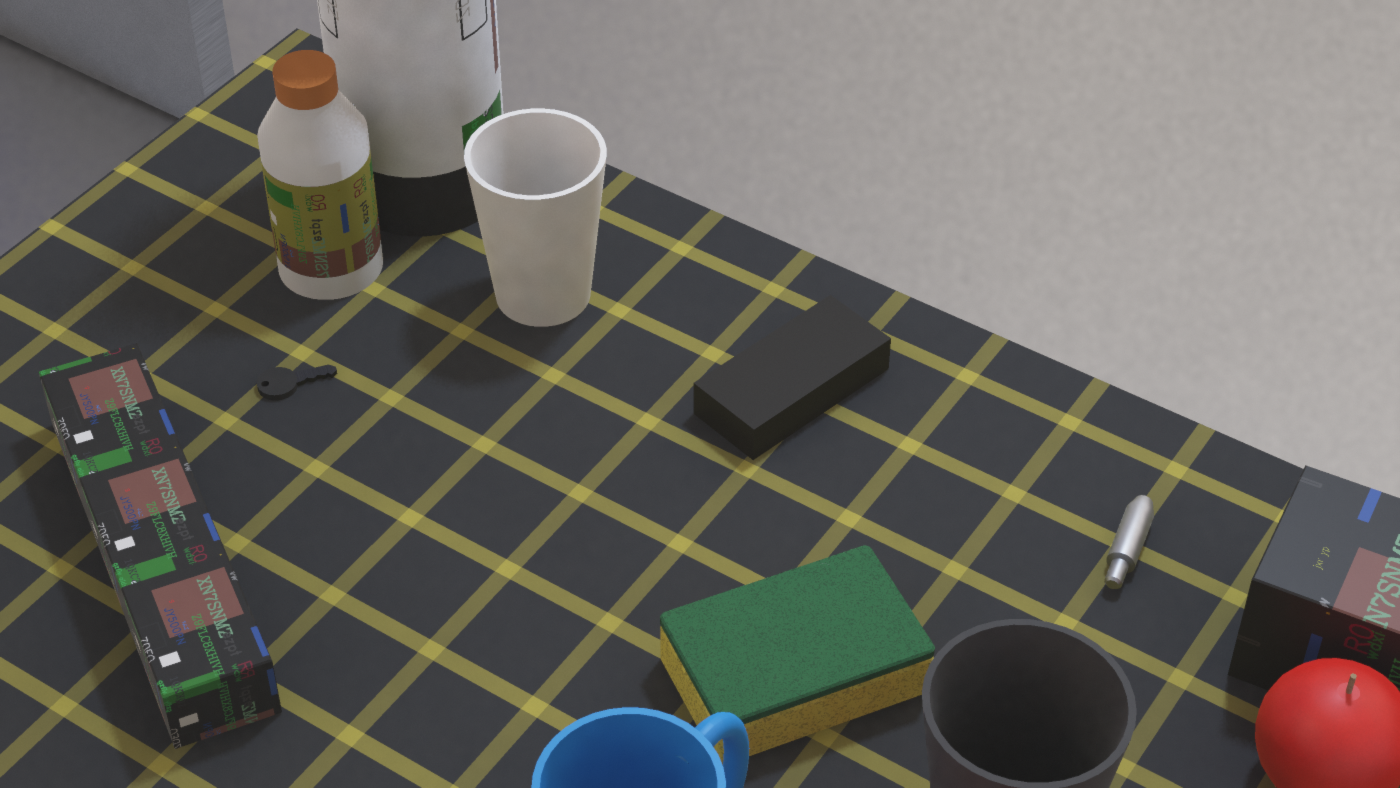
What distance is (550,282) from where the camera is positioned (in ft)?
3.932

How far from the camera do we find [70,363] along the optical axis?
115.1cm

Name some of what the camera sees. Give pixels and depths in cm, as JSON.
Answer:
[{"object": "box", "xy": [160, 547], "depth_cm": 107.1}, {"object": "plug", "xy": [1129, 540], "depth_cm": 110.8}]

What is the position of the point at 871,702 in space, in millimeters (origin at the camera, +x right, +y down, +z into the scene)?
(73, 132, 1047)

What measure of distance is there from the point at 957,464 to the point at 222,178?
1.409 ft

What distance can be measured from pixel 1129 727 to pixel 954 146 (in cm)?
140.3

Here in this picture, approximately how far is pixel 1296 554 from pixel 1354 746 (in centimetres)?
9.2

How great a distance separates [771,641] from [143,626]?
10.51 inches

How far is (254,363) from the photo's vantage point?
1.204 meters

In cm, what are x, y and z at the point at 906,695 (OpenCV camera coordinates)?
(8.9, 13.0, 105.5)

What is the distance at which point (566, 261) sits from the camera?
46.89 inches

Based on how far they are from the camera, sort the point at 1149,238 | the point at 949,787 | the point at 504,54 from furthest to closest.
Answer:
the point at 504,54 > the point at 1149,238 > the point at 949,787

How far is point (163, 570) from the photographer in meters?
1.061

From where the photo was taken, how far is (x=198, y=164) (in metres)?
1.311

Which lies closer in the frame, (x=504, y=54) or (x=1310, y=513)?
(x=1310, y=513)

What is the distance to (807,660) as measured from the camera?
1036mm

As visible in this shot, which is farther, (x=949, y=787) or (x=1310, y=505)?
(x=1310, y=505)

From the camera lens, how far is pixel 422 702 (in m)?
1.057
